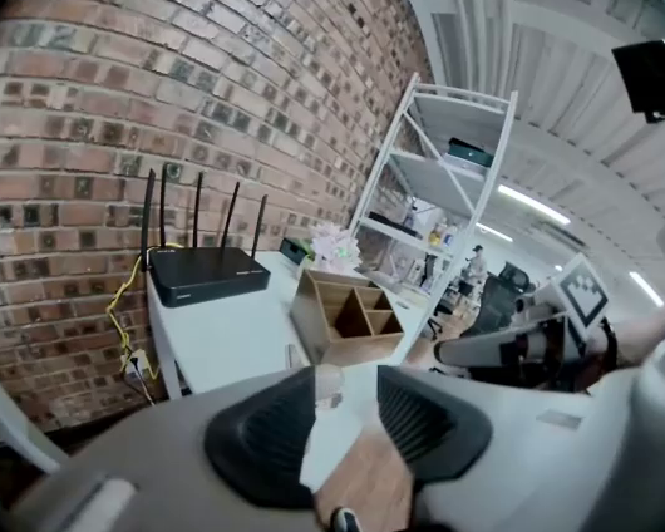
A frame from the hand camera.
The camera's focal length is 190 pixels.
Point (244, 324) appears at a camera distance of 315mm.
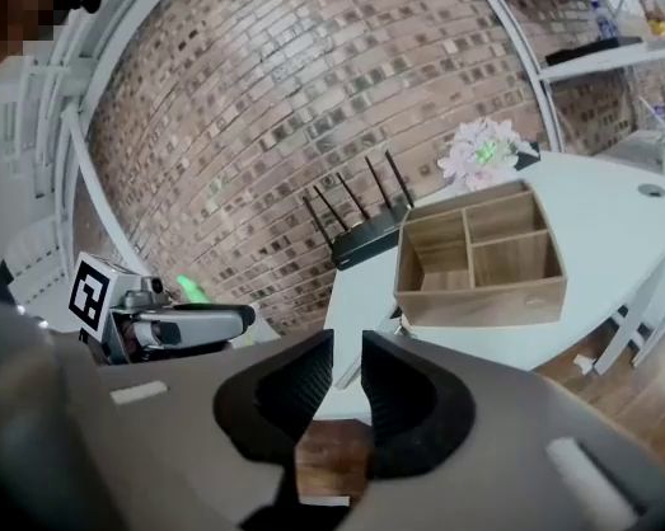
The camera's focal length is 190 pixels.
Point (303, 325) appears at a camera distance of 1078mm.
